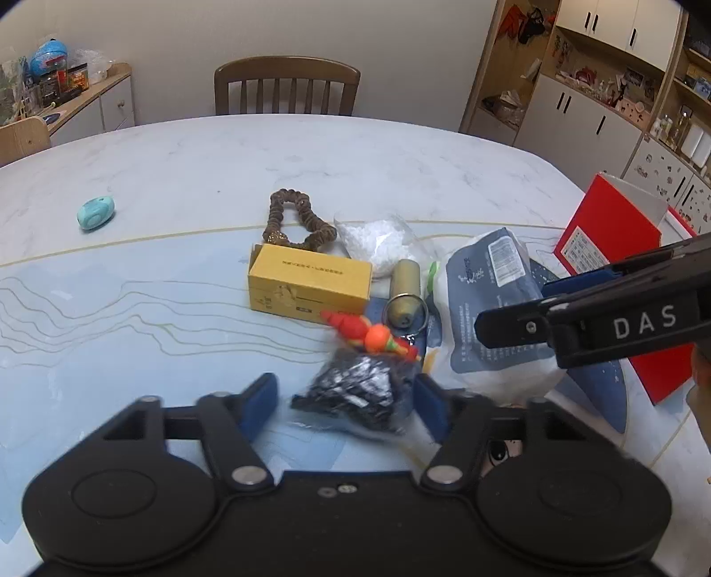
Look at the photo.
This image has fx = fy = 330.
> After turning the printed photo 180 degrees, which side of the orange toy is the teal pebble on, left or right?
right
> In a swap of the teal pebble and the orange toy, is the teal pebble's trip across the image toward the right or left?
right
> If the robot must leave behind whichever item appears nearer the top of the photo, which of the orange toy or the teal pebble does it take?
the orange toy
